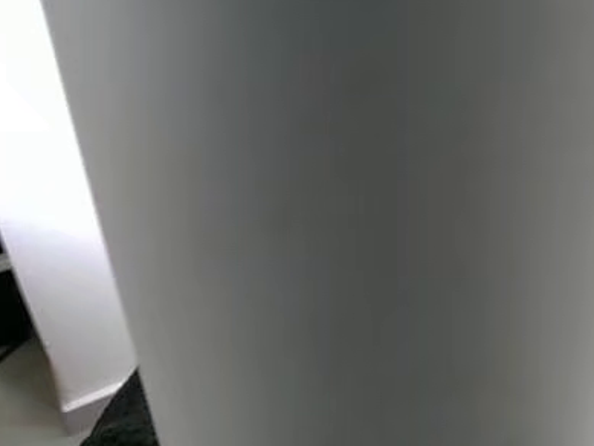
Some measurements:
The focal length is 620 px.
Relative to the camera, pixel 370,261 sits at a depth of 2.5 inches.
The distance of pixel 532,283 from pixel 240,329 is about 1.3 inches.
The direct distance between pixel 399,96 and pixel 98,440 works out to 2.0 inches.
The range from the camera to pixel 240,329 is 2.7 inches.
